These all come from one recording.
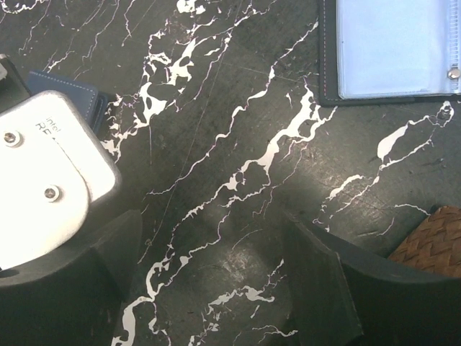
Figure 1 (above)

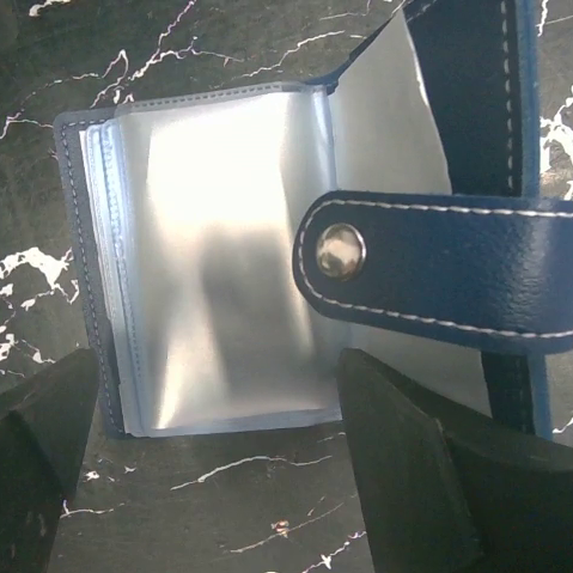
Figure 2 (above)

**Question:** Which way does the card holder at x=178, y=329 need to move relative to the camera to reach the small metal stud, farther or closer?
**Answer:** Closer

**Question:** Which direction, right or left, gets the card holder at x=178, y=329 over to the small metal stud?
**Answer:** Right

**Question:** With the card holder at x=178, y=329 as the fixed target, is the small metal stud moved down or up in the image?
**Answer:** Down

